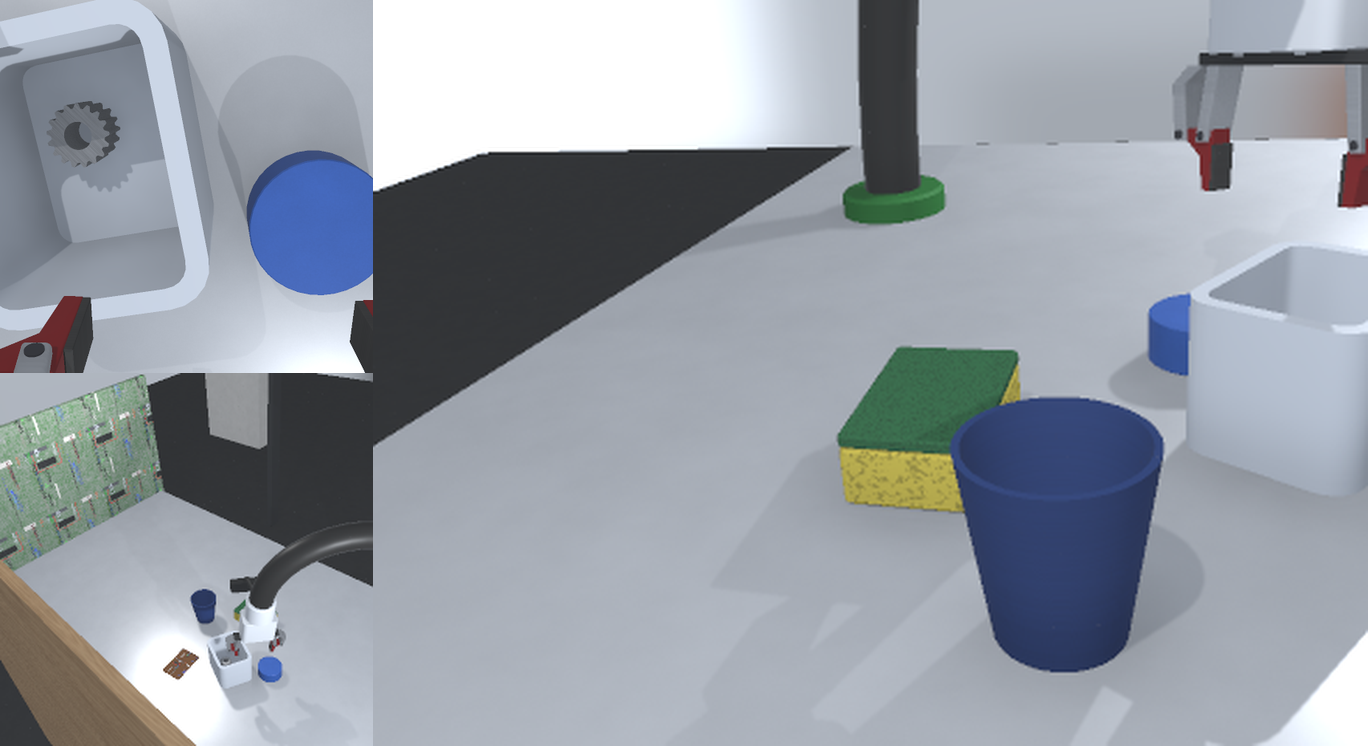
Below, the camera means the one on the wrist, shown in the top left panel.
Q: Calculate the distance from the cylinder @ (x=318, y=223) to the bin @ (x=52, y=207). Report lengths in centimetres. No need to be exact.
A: 12
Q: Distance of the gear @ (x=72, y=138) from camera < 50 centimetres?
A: yes
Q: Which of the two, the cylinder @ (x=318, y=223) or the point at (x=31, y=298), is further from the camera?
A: cylinder @ (x=318, y=223)
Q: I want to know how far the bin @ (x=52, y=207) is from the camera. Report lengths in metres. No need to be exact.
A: 0.23
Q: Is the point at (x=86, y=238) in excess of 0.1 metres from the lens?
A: yes
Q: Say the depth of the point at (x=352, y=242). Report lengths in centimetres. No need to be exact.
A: 20
